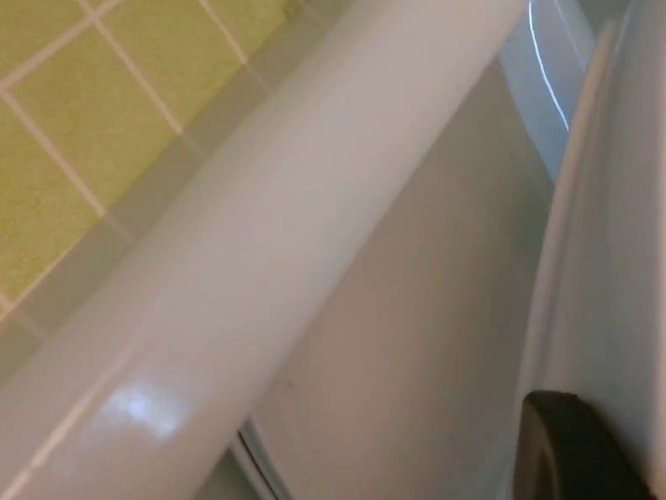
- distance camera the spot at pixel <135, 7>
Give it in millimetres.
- About 241 millimetres.
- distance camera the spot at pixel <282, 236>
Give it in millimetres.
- About 101 millimetres.
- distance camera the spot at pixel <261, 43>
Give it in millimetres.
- About 278 millimetres.
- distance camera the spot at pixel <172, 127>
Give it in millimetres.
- About 248 millimetres.
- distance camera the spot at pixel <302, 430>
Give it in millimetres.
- About 238 millimetres.
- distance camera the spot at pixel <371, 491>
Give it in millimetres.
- About 262 millimetres.
